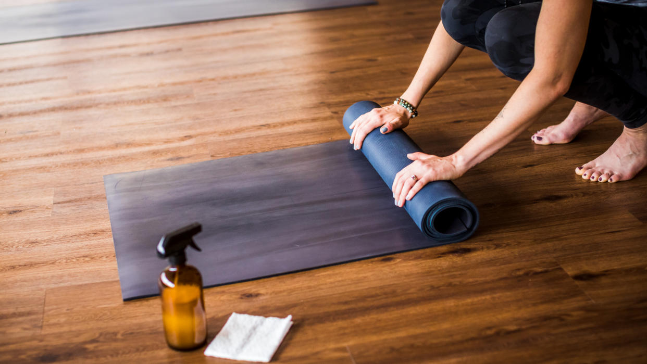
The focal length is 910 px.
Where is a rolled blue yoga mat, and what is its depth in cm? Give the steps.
Pixel: (432, 198)
Endpoints: (349, 107), (467, 238)
Apparent span = sqrt((467 - 349)**2 + (238 - 107)**2) = 176 px
Actual span ~ 37.6 cm
Depth = focal length * actual span / apparent span = 910 * 37.6 / 176 = 194.4 cm
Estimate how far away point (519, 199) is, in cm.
207.8
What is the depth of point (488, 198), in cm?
209.0
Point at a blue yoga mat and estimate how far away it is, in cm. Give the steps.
Pixel: (280, 211)
Endpoints: (114, 226), (471, 203)
Apparent span = sqrt((471 - 114)**2 + (226 - 203)**2) = 358 px
Actual span ~ 80.1 cm
Depth = focal length * actual span / apparent span = 910 * 80.1 / 358 = 203.6 cm
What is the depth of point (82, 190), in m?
2.208
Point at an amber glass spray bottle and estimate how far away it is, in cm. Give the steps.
Pixel: (182, 291)
Endpoints: (178, 229), (186, 349)
Apparent span = sqrt((186 - 178)**2 + (349 - 229)**2) = 120 px
Actual span ~ 21.5 cm
Depth = focal length * actual span / apparent span = 910 * 21.5 / 120 = 163.0 cm
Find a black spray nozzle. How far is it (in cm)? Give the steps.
Pixel: (178, 243)
Endpoints: (160, 257), (201, 225)
Apparent span = sqrt((201 - 160)**2 + (257 - 225)**2) = 52 px
Actual span ~ 9.2 cm
Depth = focal length * actual span / apparent span = 910 * 9.2 / 52 = 161.0 cm
